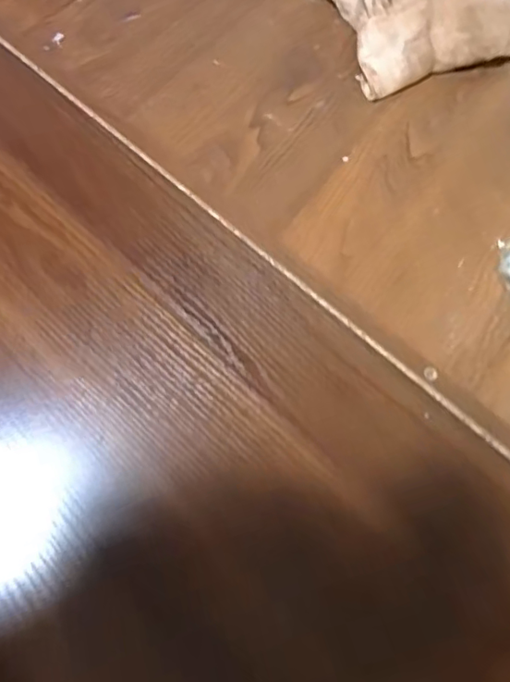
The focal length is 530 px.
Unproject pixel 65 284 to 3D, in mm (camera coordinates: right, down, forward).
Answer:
(-141, -45, 375)

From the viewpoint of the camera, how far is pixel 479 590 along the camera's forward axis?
35.4 cm

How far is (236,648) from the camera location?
36.0 centimetres

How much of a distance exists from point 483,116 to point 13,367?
471 mm

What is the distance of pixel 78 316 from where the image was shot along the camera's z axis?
14.54 inches

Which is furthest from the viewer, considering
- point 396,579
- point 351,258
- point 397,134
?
point 397,134

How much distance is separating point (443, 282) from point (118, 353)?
0.846 ft

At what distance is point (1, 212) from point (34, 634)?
0.949ft

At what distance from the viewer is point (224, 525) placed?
37.3cm

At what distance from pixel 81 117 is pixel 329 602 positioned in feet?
1.334

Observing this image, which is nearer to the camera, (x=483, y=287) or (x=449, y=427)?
(x=449, y=427)

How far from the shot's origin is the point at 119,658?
35.4 centimetres

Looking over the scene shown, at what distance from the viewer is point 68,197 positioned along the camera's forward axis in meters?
0.396

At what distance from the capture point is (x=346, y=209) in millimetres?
442

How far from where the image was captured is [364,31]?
1.601 ft

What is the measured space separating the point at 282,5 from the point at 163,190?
11.35 inches

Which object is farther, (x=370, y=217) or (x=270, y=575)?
(x=370, y=217)

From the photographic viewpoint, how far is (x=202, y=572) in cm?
37.1

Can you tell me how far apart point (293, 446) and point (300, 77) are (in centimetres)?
34.7

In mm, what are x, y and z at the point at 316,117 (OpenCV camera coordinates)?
(57, -214, 475)

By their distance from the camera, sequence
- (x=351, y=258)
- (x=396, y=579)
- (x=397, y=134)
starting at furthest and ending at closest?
(x=397, y=134)
(x=351, y=258)
(x=396, y=579)

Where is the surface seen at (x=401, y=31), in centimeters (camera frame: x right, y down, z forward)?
(13.7, -29.4, 47.0)

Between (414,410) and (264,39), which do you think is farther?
(264,39)
